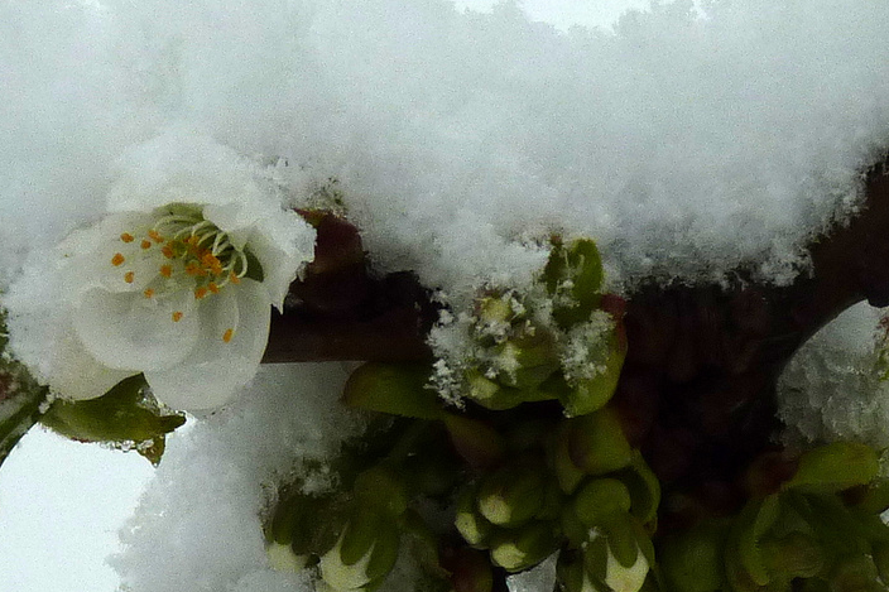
**If I'm looking through this camera, how far away is the flower center? Measure in inches.**
8in.

